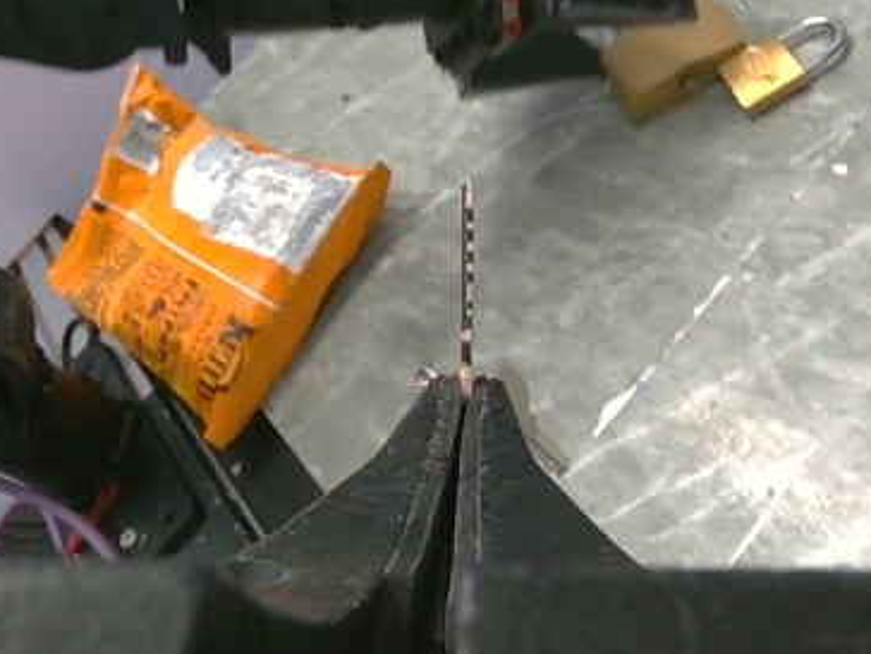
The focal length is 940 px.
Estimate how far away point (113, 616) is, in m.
0.033
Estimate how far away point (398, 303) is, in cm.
49.6
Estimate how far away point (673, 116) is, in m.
0.466
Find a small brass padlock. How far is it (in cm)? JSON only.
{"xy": [766, 70], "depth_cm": 43.7}
